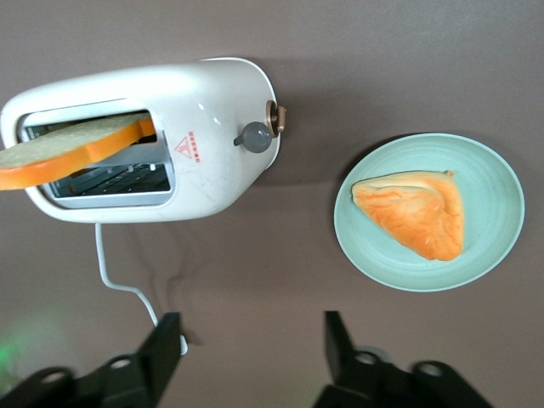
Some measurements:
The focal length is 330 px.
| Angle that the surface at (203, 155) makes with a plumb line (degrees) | 85 deg |
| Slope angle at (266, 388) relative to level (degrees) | 0 deg |
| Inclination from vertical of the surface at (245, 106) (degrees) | 1 deg |
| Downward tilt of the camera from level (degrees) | 63 deg |
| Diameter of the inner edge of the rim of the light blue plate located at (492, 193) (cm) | 19 cm |
